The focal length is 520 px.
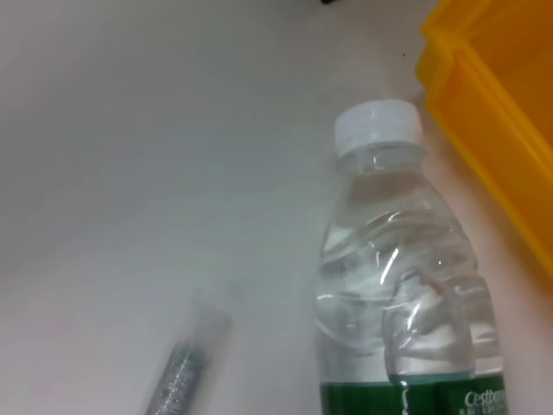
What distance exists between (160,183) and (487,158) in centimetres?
13.1

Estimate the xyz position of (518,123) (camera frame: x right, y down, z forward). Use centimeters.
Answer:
(7.5, -2.7, 16.8)

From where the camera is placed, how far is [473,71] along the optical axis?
0.577 ft

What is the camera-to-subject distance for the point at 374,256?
0.17 meters

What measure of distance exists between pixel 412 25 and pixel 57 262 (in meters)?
0.19

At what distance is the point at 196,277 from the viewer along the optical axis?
8.35 inches

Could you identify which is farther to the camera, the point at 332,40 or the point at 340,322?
the point at 332,40

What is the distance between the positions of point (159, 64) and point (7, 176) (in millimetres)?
81

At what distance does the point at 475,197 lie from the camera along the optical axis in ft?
0.73

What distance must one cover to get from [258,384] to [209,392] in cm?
1.9

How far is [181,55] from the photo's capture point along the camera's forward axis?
0.788 ft

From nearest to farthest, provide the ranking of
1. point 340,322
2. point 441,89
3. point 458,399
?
point 458,399 < point 340,322 < point 441,89

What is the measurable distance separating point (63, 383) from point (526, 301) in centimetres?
18.4

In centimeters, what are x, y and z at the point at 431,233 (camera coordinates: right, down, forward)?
(5.0, 0.8, 17.5)

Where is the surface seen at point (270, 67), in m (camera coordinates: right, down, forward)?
(-0.005, -0.064, 0.239)

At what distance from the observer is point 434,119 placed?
0.765 feet

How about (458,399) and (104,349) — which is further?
(104,349)

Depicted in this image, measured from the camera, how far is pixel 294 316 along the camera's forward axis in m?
0.21

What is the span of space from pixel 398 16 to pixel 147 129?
5.03 inches

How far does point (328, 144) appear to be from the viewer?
229 mm

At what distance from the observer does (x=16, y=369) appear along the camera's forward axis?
202mm

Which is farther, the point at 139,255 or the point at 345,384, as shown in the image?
the point at 139,255

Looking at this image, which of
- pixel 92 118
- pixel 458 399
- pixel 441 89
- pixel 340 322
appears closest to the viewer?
pixel 458 399
